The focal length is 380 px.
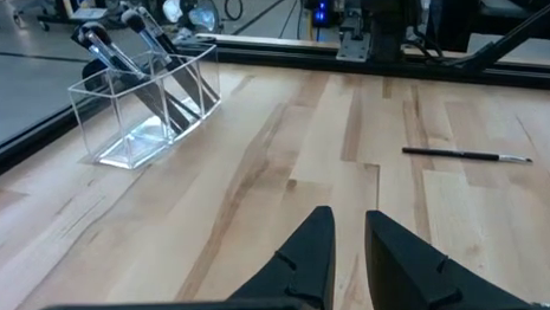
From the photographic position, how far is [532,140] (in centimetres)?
43.0

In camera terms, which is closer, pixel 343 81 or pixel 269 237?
pixel 269 237

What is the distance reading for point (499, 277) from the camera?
26.0 cm

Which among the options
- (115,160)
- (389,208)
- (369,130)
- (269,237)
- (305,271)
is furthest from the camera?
(369,130)

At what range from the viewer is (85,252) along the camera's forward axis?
30.2 centimetres

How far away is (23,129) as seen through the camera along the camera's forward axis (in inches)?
17.17

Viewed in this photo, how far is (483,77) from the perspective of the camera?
1.918 feet

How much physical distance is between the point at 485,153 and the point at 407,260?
39.1cm

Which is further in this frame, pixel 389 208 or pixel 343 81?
pixel 343 81

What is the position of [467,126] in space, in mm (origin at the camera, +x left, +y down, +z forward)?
(-246, -37, 463)

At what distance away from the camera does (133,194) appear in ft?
1.188

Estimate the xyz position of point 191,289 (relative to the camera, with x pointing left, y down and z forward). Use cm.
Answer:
(5.6, 9.1, 26.7)

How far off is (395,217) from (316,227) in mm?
253

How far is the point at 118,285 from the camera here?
0.895 feet

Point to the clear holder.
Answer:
(150,102)

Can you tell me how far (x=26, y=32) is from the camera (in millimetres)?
4044

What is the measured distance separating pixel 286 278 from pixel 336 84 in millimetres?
547

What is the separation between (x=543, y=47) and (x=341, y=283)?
750mm
